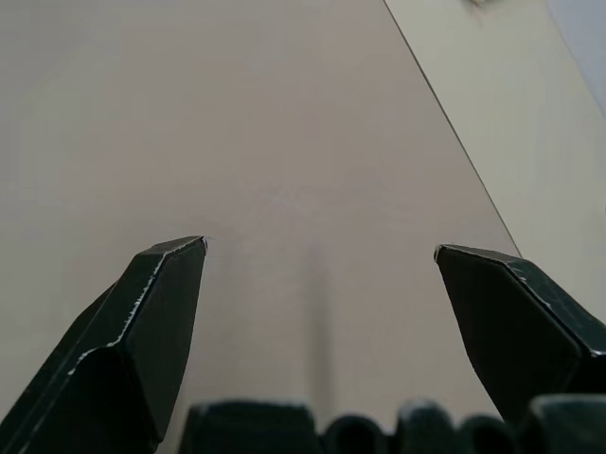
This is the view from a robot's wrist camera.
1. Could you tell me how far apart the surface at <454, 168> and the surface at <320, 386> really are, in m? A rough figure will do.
The distance is about 0.20 meters.
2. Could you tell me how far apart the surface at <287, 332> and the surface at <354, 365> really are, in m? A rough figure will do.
The distance is about 0.04 meters.
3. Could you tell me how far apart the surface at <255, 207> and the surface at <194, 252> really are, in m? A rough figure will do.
The distance is about 0.09 meters.
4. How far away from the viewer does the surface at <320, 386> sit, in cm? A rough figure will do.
About 17 centimeters from the camera.
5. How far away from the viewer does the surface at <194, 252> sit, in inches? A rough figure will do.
Around 4 inches.
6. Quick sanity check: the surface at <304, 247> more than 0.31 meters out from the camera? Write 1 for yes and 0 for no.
0
